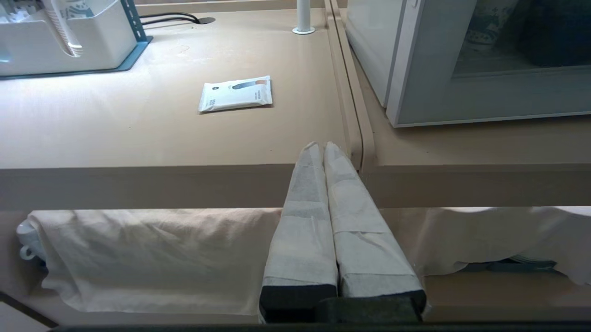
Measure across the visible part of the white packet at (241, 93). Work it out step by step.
Physical size ≈ 12.3 cm
Edge pixels: (201, 98), (270, 90)
Apparent size = √((270 − 201)² + (98 − 90)²) = 69 px
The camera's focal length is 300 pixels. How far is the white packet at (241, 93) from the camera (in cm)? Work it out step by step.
Depth = focal length × physical size ÷ apparent size = 300 × 12.3 ÷ 69 = 53.5 cm
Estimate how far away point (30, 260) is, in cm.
80.2
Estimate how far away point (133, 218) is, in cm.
75.0
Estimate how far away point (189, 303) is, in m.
0.779
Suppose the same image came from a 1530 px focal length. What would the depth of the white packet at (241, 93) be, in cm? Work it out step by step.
Depth = focal length × physical size ÷ apparent size = 1530 × 12.3 ÷ 69 = 272.7 cm
